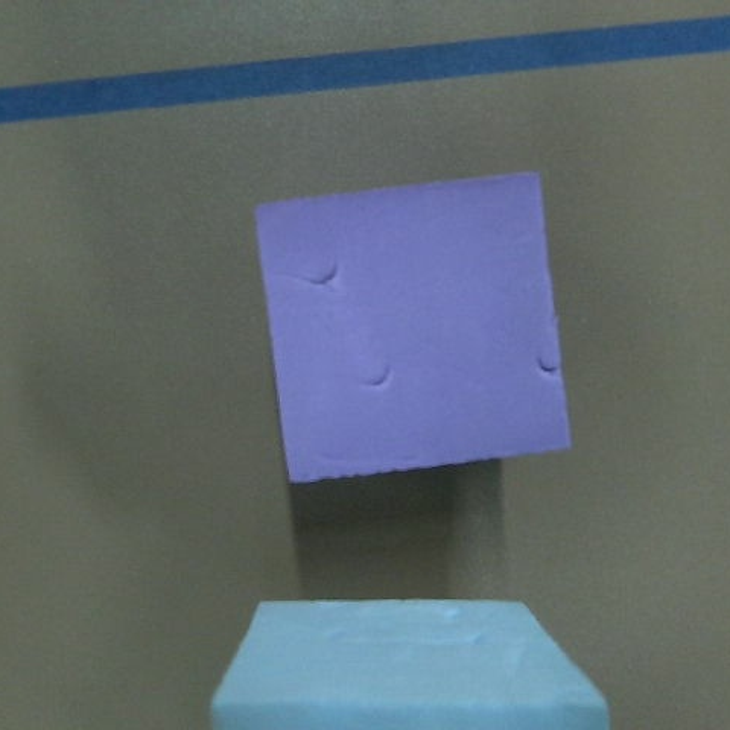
<question>Is the purple block at <414, 323> wider than 10cm across?
1) Yes
2) No</question>
<answer>2)</answer>
<question>If the purple block at <414, 323> marks the destination, how far should the blue block at <326, 665> travel left/right, up/down and forward/back as the camera sees it?
1) right: 1.8cm, up: 5.9cm, forward: 3.2cm
2) right: 1.8cm, down: 5.9cm, forward: 3.2cm</question>
<answer>1)</answer>
